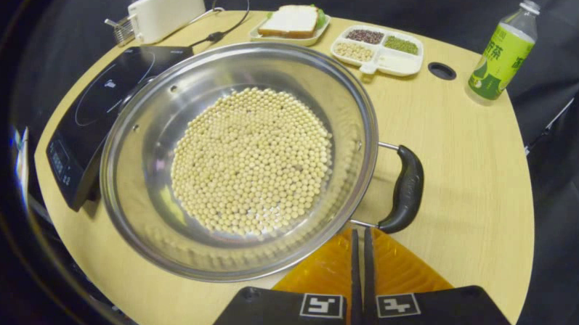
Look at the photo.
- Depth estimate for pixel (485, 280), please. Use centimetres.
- Its depth is about 15 cm.
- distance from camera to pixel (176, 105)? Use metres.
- Approximately 0.26 m.
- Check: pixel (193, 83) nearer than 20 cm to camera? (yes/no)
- No
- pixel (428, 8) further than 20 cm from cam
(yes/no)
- Yes
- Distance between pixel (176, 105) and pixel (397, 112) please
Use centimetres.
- Roughly 29 cm.
